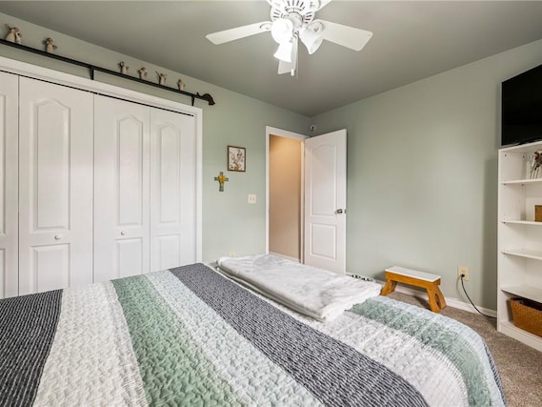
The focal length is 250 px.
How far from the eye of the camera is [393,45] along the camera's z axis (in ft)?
6.64

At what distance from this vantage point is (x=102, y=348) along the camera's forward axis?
80cm

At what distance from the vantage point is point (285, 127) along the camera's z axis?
141 inches

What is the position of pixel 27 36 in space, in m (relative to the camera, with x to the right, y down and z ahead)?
(-1.82, -1.25, 1.95)

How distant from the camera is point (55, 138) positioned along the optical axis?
2039 mm

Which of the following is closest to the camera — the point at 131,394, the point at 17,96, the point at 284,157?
the point at 131,394

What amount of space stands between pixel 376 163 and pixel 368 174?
6.9 inches

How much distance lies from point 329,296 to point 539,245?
2107 millimetres

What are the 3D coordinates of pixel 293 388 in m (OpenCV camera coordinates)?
(0.06, 0.45, 0.60)

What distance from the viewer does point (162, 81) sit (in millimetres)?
2516

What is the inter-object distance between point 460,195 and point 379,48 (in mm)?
1591

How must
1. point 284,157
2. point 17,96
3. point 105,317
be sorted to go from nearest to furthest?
point 105,317, point 17,96, point 284,157

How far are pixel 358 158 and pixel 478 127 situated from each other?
128 cm

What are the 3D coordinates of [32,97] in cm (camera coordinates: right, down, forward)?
(-179, -80, 196)

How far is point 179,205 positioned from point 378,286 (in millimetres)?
2146

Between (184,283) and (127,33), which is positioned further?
(127,33)

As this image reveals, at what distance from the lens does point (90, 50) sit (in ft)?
7.17

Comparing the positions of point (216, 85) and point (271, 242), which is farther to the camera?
point (271, 242)

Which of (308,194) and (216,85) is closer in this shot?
(216,85)

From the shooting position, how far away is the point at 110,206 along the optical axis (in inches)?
89.4

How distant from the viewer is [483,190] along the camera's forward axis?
219 cm

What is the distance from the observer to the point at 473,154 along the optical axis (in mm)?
2252

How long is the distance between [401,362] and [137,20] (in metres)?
2.57
